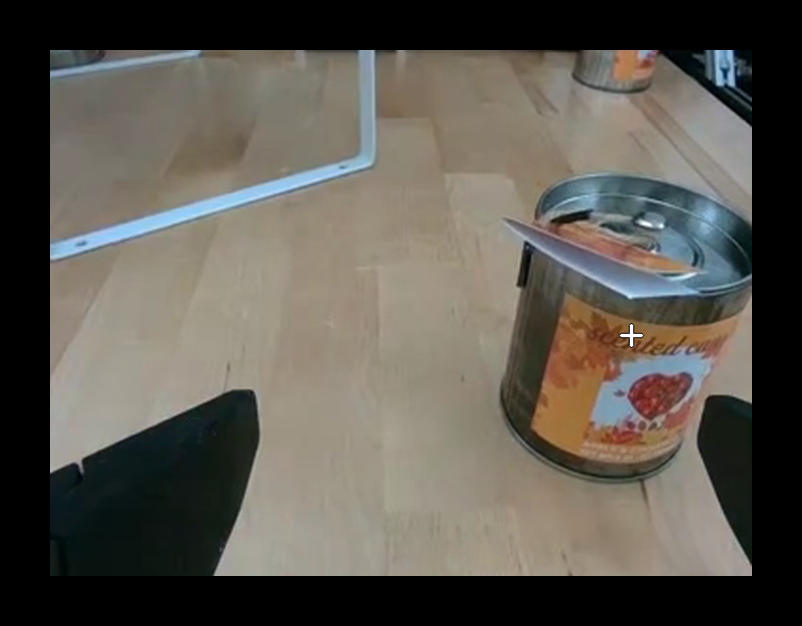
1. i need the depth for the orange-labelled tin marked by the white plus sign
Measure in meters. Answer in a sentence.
The orange-labelled tin marked by the white plus sign is at a depth of 0.186 m.
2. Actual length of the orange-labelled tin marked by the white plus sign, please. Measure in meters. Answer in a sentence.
The maximum extent of the orange-labelled tin marked by the white plus sign is roughly 0.111 m.
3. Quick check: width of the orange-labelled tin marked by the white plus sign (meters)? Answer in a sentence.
The breadth of the orange-labelled tin marked by the white plus sign is about 0.070 m.
